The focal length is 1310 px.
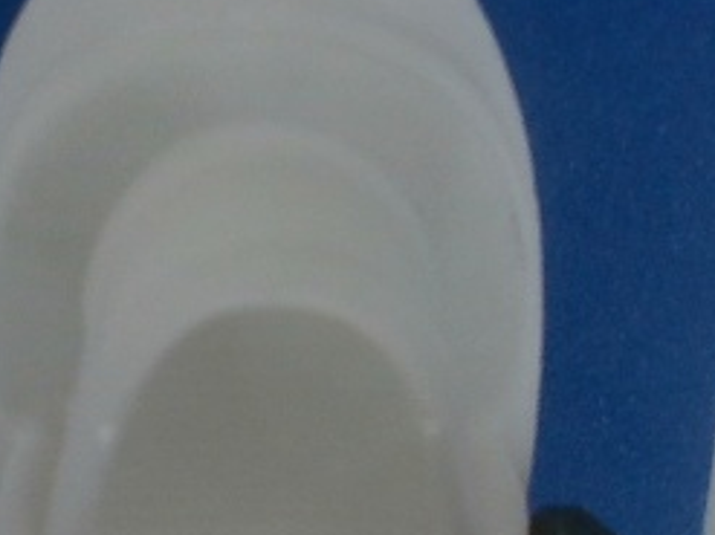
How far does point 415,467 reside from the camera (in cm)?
11.0

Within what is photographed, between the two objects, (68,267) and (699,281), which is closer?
(68,267)

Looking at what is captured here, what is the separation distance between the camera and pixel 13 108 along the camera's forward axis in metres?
0.141

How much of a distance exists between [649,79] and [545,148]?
0.014m

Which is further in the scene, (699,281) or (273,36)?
(699,281)

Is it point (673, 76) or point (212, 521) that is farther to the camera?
point (673, 76)

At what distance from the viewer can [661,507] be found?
170 mm

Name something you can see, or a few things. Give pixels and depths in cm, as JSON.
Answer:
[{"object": "shoe", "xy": [256, 348], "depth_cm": 11.1}]

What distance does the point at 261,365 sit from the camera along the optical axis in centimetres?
11.1

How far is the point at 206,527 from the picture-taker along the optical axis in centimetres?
10.7

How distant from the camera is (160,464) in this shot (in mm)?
108

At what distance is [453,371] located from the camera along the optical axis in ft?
0.511

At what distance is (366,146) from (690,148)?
0.042m

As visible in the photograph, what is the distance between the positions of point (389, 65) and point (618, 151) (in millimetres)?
31

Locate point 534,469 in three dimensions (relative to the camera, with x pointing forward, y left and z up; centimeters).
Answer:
(16.7, -2.2, -2.5)

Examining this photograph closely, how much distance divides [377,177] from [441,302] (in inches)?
0.74

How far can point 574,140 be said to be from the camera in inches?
6.11

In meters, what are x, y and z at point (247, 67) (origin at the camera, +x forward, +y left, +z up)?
(0.132, 0.011, 0.020)
